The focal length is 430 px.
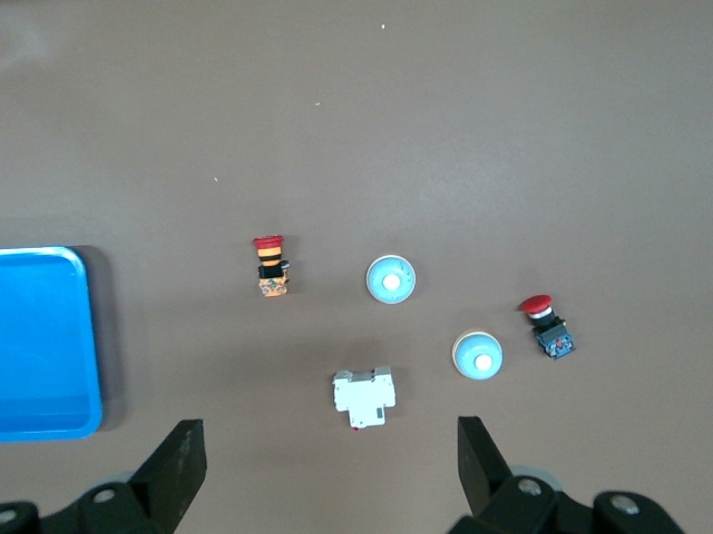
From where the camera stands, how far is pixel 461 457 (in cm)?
14.2

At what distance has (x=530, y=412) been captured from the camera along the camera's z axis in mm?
585

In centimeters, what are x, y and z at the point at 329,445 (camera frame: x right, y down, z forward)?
(-4.1, 24.7, 60.0)

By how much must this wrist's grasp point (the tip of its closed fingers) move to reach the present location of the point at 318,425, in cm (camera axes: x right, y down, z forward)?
(-4.6, 15.9, 43.4)

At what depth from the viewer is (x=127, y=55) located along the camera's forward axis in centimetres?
56.1

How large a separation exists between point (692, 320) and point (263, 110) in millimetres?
628

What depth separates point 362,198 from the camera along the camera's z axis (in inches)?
22.34

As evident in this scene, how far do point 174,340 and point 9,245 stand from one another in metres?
0.26

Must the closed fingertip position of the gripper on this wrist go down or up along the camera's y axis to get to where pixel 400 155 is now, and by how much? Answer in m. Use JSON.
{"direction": "up", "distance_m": 0.207}

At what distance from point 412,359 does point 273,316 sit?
198mm

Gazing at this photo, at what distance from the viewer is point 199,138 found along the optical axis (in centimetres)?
56.8

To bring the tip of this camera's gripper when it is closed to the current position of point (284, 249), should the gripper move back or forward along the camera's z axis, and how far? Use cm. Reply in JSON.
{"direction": "forward", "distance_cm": 41.4}

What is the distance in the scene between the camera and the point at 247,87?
559 millimetres

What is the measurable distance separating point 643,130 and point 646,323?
250mm

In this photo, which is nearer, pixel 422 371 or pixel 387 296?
pixel 387 296

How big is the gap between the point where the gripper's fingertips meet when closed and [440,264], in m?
0.43

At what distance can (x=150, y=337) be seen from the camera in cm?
59.5

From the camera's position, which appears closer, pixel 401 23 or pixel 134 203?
pixel 401 23

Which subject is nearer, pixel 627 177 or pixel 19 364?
pixel 627 177

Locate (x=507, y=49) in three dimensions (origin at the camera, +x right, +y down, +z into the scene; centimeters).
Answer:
(18.8, -27.8, 54.1)

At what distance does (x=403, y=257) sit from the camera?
573 millimetres

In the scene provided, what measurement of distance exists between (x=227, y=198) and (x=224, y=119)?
10.3 centimetres

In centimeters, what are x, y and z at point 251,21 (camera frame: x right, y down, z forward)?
(-13.9, -31.9, 55.1)

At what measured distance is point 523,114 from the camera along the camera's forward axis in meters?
0.55

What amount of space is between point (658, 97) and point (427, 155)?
0.979 feet
